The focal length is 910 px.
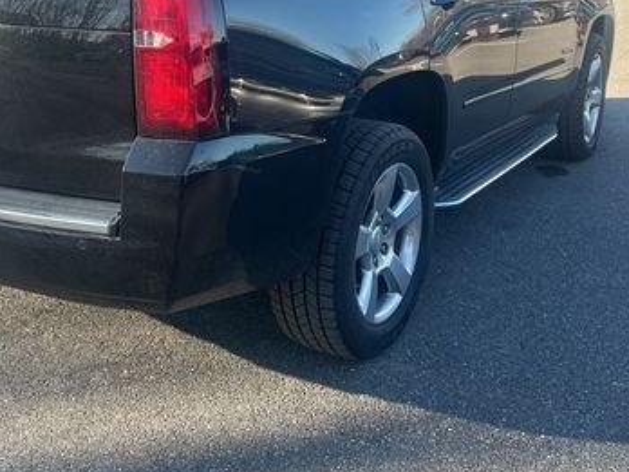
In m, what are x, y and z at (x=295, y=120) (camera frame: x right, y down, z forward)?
(-0.06, -0.35, 2.76)

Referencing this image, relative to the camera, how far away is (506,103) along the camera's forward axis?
181 inches

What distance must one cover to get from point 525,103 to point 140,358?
2.61 m

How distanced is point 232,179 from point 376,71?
859 millimetres

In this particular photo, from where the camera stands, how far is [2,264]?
8.61 ft

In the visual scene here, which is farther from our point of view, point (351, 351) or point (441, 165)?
point (441, 165)

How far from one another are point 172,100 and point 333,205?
833mm

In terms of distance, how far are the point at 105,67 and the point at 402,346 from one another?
1.71m

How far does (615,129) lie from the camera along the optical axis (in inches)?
292

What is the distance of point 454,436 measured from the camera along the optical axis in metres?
2.99

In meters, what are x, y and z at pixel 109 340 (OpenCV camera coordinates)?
(-0.79, 0.40, 3.51)

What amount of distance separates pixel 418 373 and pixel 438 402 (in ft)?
0.66

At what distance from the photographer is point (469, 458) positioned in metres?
2.88

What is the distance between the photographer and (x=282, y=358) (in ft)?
11.3

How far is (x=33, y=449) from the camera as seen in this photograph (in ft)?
9.30

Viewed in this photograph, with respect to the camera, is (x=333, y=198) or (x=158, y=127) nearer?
(x=158, y=127)

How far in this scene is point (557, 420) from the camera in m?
3.09

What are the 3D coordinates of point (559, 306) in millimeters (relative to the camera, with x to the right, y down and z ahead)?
(1041, 296, 3941)

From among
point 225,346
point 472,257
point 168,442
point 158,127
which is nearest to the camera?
point 158,127

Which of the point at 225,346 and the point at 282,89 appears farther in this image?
the point at 225,346

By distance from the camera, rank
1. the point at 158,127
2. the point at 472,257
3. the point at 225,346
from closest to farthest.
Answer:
the point at 158,127 < the point at 225,346 < the point at 472,257

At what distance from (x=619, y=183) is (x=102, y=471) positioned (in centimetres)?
416

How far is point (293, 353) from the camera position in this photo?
3.48 meters
